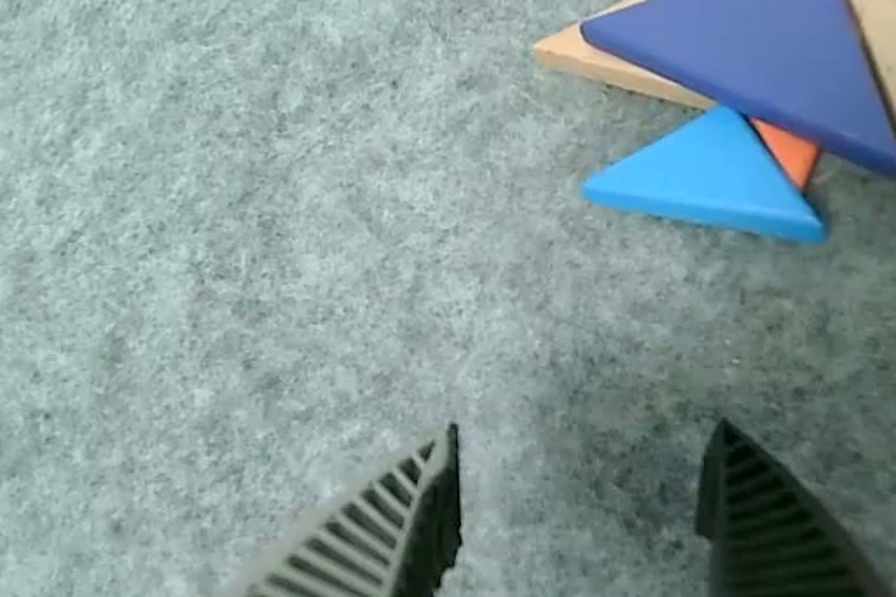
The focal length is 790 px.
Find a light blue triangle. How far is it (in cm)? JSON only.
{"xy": [708, 173], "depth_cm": 14.1}
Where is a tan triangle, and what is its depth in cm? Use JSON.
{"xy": [561, 51], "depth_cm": 15.9}
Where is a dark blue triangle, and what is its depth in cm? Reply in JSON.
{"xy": [758, 37], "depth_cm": 14.1}
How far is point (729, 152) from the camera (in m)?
0.141
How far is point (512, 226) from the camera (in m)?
0.160
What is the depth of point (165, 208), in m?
0.187
